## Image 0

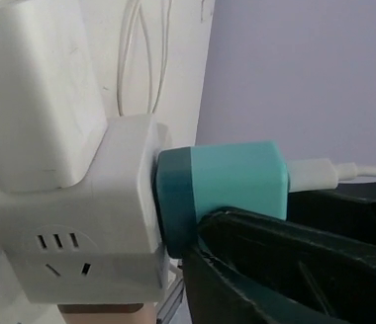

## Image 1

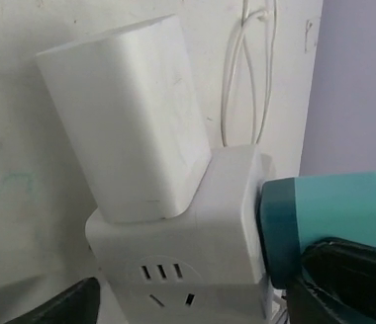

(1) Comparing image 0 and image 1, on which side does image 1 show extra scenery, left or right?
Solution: left
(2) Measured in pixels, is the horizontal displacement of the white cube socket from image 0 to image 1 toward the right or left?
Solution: right
